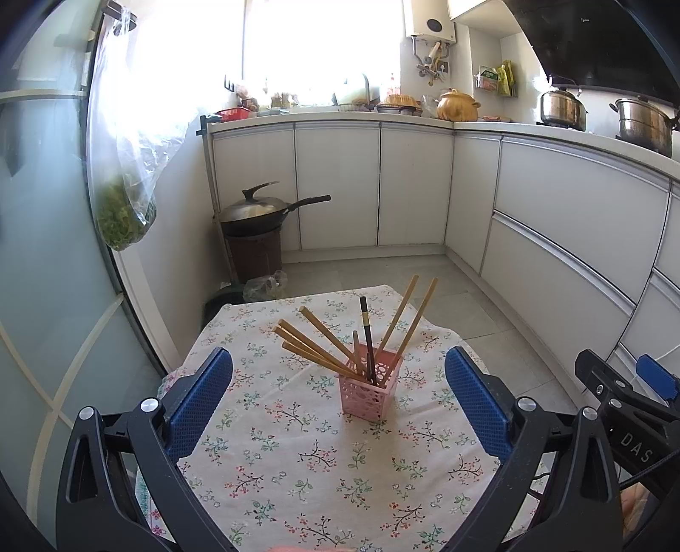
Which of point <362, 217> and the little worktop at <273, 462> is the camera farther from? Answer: point <362, 217>
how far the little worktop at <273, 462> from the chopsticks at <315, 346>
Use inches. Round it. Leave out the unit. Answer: 8
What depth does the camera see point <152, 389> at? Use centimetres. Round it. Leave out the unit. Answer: 41
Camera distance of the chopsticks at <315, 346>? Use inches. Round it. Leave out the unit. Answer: 12
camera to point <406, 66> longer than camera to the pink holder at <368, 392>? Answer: yes
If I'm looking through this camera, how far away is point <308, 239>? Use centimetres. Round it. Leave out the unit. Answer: 133
